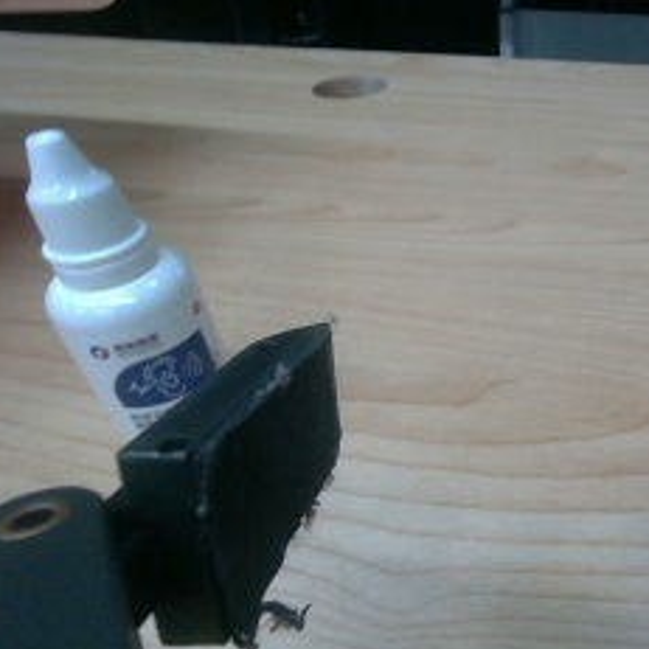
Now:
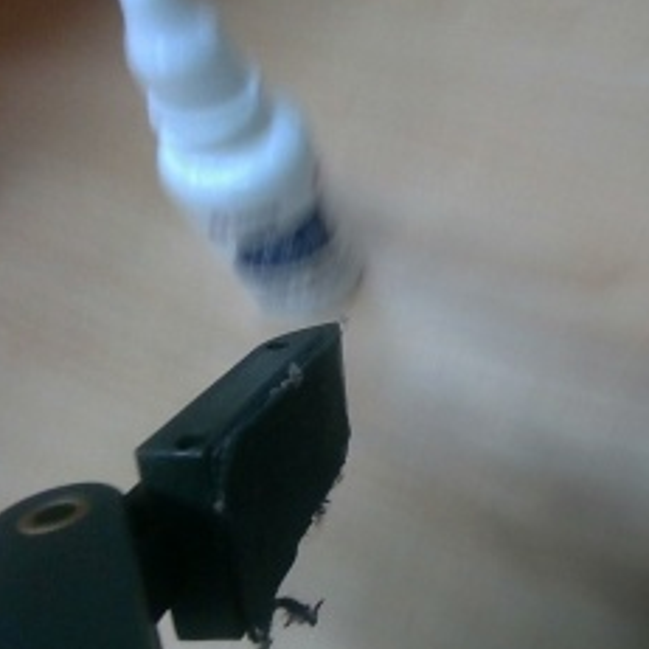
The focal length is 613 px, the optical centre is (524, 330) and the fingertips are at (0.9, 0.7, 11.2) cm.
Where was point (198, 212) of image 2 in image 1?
[79, 349]
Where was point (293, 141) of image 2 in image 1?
[176, 280]
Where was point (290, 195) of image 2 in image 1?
[170, 328]
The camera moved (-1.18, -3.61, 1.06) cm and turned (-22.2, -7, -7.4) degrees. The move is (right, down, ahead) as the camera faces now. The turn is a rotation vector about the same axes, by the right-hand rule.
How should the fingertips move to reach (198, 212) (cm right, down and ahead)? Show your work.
In image 1: (79, 349)
Lens distortion: small
Corrected for the turn = (79, 349) rotated by (22.2, 7, 7.4) degrees = (171, 55)
Shift in y = 55 − 212 = -157 px
Pixels from centre = 55 − 330 = -275 px
Depth = (focal length × move down − pixels from centre × move ahead) ÷ shift = (613 × (-3.61) − (-275) × 1.06) ÷ (-157) = (-2212.93 − (-291.5)) ÷ (-157) = -1921.43 ÷ (-157) = 12.2 cm
Right of the camera = (x − centre x) × depth ÷ focal length = (198 − 524) × 12.2 ÷ 613 = -6.5 cm
Down from the camera = (y − centre y) × depth ÷ focal length = (212 − 330) × 12.2 ÷ 613 = -2.3 cm
From the fingertips = (right, down, depth) − fingertips = (-6.5, -2.3, 12.2) − (0.9, 0.7, 11.2) = (-7.4, -3.0, 1.0) cm
If I closed now, would that point be between the fingertips? no
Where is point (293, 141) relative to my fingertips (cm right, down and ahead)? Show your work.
In image 1: (176, 280)
Lens distortion: small
Corrected for the turn = (176, 280) rotated by (22.2, 7, 7.4) degrees = (259, -14)
Shift in y = -14 − 141 = -155 px
Pixels from centre = -14 − 330 = -344 px
Depth = (focal length × move down − pixels from centre × move ahead) ÷ shift = (613 × (-3.61) − (-344) × 1.06) ÷ (-155) = (-2212.93 − (-364.64)) ÷ (-155) = -1848.29 ÷ (-155) = 11.9 cm
Right of the camera = (x − centre x) × depth ÷ focal length = (293 − 524) × 11.9 ÷ 613 = -4.5 cm
Down from the camera = (y − centre y) × depth ÷ focal length = (141 − 330) × 11.9 ÷ 613 = -3.7 cm
From the fingertips = (right, down, depth) − fingertips = (-4.5, -3.7, 11.9) − (0.9, 0.7, 11.2) = (-5.4, -4.4, 0.7) cm
If I closed now, would that point be between the fingertips? no
